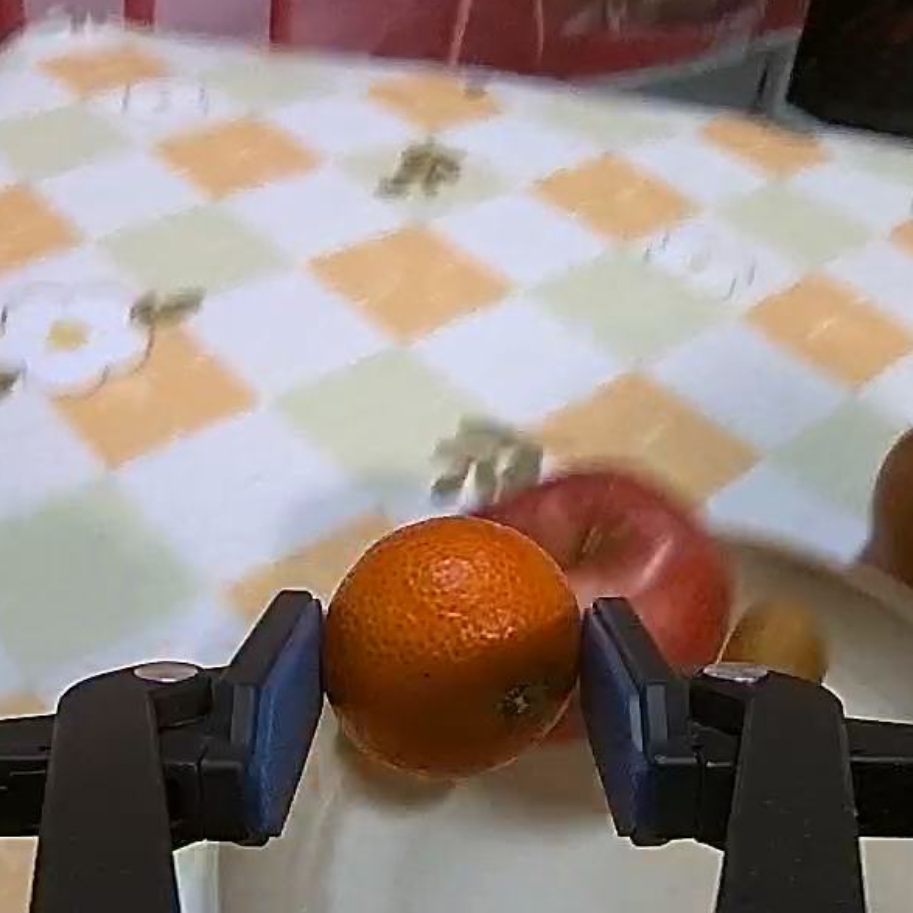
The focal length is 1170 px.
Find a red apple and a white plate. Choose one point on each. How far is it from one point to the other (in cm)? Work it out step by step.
Red apple: pixel (633, 557), depth ≈ 24.7 cm
White plate: pixel (470, 868), depth ≈ 24.1 cm
Offset across the image ≈ 7.9 cm
Depth offset = 24.7 − 24.1 = 0.6 cm
Straight-line distance = √(offset across the image² + depth offset²) = √(7.9² + 0.6²) = 7.9 cm
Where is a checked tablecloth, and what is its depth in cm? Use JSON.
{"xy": [314, 262], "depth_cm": 42.6}
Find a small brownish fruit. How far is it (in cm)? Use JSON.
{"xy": [773, 635], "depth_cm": 27.1}
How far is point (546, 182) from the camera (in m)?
0.493
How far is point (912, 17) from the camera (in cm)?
141.4
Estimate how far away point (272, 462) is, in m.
0.344
